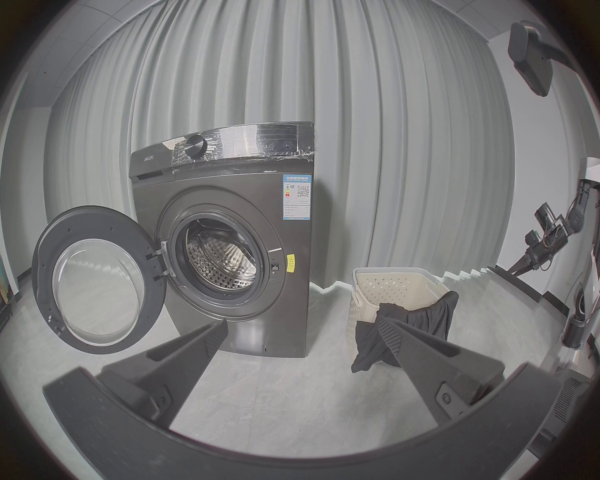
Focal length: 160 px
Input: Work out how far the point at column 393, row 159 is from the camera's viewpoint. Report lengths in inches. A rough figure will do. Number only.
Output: 33
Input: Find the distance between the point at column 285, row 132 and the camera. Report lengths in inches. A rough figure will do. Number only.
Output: 13
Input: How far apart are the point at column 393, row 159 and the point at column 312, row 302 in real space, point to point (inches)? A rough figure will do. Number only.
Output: 40
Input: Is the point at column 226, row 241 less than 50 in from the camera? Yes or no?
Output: yes
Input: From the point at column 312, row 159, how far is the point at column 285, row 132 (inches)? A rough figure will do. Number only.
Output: 4
